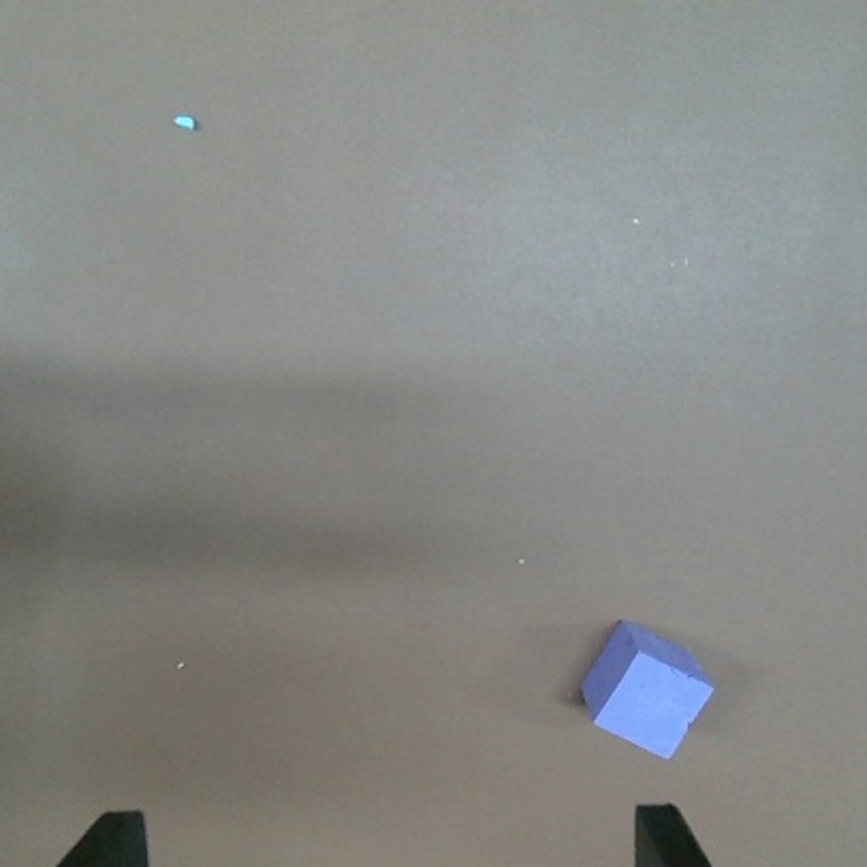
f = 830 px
[INFO] axial distance tip to the purple block at pixel (645, 688): 36.3 centimetres
[INFO] required lateral move for the purple block at pixel (645, 688): right
